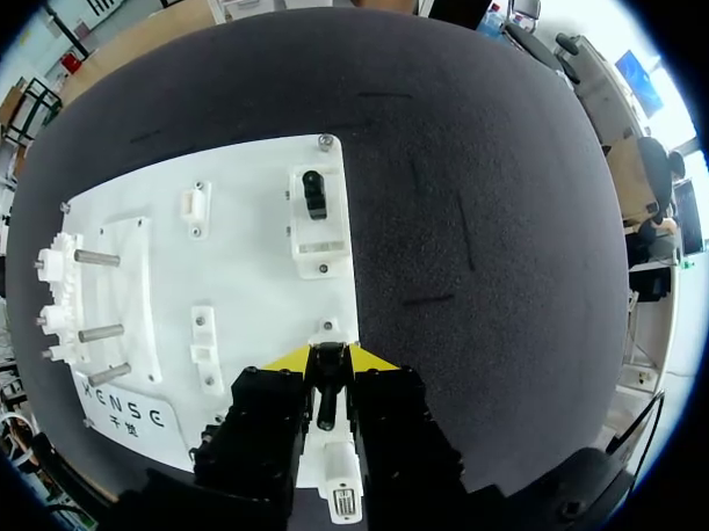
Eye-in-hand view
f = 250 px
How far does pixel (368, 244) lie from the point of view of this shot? Roughly 0.152m from the viewpoint.
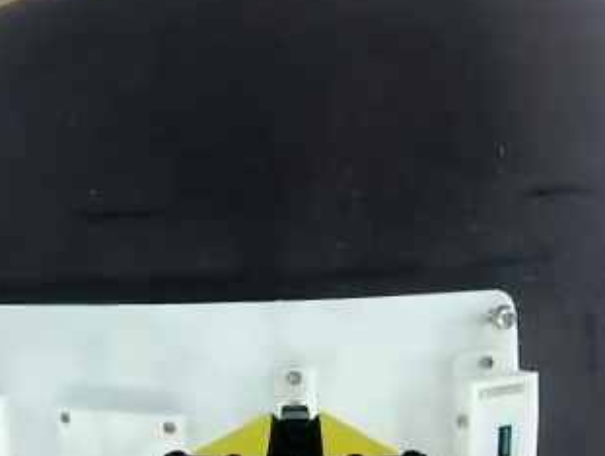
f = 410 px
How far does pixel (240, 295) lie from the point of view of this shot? Roughly 0.167m from the viewpoint.
